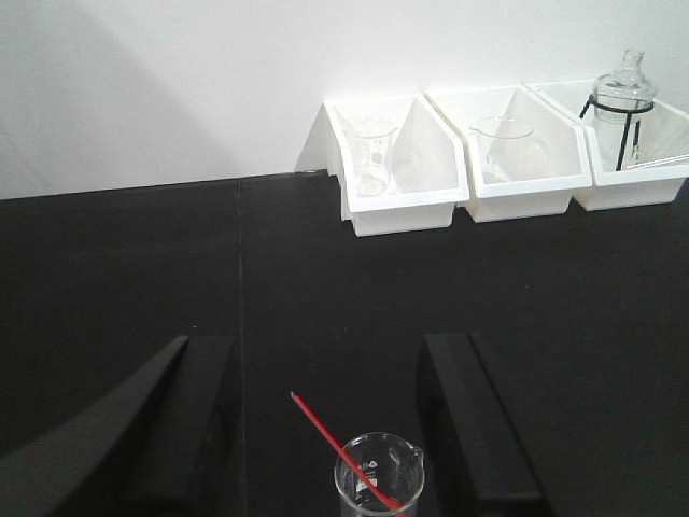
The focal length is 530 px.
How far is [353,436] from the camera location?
449mm

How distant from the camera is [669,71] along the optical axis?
0.862 metres

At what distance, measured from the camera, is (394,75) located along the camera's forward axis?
0.798m

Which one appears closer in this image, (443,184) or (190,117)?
(443,184)

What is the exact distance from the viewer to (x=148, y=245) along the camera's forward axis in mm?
697

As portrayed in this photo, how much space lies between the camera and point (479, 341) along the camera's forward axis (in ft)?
0.357

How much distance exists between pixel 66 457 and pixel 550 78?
2.950 feet

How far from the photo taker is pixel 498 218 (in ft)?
2.334

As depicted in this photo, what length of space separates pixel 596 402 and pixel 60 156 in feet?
2.476

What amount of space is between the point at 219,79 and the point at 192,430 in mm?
738

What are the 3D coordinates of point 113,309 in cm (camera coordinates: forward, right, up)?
(59.5, -24.3, -8.2)

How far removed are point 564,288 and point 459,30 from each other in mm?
405

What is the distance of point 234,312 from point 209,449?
509mm

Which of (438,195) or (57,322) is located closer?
(57,322)

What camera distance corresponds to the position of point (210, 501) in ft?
0.281

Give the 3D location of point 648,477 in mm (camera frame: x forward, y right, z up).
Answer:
(409, 242, -185)

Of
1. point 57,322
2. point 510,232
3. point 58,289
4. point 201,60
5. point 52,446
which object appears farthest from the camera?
point 201,60

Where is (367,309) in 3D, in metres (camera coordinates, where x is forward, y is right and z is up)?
(0.578, 0.039, -0.080)

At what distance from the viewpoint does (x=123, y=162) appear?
0.808 m

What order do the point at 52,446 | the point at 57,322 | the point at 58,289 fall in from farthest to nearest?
the point at 58,289 → the point at 57,322 → the point at 52,446

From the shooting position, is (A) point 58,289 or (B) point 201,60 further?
(B) point 201,60

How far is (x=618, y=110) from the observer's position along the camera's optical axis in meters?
0.695

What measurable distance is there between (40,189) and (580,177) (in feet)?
2.520
